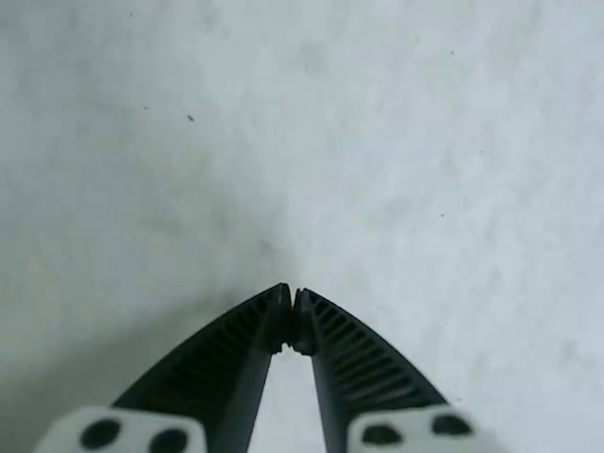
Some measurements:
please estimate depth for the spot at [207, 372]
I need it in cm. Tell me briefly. Approximately 9.6 centimeters.
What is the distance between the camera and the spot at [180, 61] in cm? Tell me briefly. Approximately 14.3 centimeters.
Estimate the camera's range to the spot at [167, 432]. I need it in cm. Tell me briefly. That's 7.5 centimeters.
